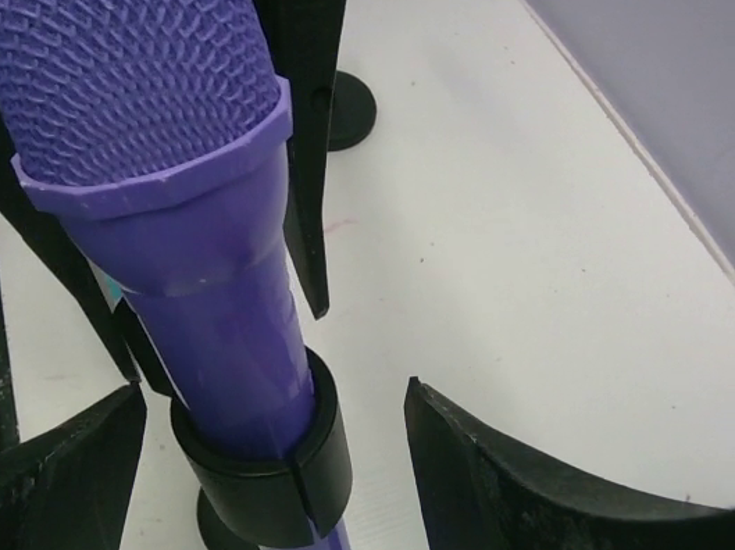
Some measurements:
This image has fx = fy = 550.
**Give the horizontal offset in the image from the fingertips to the purple microphone at 143,100. (in centimeters) Roughly is fine.**
2 cm left.

